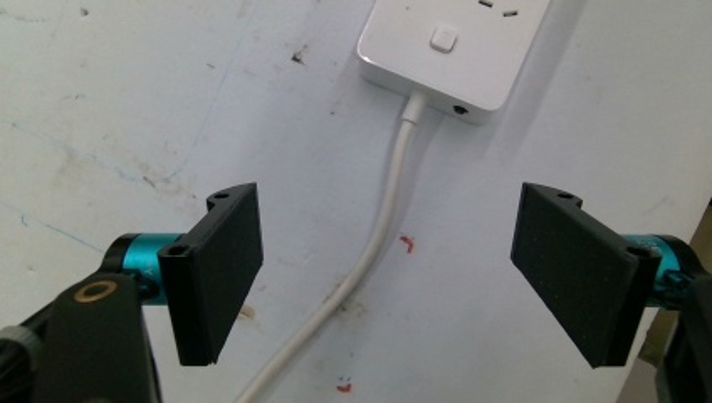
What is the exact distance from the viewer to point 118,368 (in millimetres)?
49

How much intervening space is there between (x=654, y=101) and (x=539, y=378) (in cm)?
17.6

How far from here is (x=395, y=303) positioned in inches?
8.75

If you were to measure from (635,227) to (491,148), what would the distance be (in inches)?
3.72

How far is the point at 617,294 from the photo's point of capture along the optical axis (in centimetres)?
7.0

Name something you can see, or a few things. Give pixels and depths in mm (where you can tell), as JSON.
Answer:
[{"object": "white cord", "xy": [382, 234]}, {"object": "power strip", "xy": [454, 51], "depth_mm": 195}]

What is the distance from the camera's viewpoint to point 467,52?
194 mm

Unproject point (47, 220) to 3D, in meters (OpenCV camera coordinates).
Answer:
(-0.209, 0.013, 0.245)

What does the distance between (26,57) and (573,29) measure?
361 mm

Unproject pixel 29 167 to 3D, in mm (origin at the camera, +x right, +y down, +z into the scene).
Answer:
(-224, -24, 247)

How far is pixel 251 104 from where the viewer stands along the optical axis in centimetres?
23.5

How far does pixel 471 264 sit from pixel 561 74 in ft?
0.414

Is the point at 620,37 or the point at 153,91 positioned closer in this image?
the point at 620,37

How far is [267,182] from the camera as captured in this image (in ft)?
0.762

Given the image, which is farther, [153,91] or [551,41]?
[153,91]

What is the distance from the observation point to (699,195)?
0.683ft

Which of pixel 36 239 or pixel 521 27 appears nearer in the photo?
pixel 521 27

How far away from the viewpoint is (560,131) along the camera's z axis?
0.216 metres
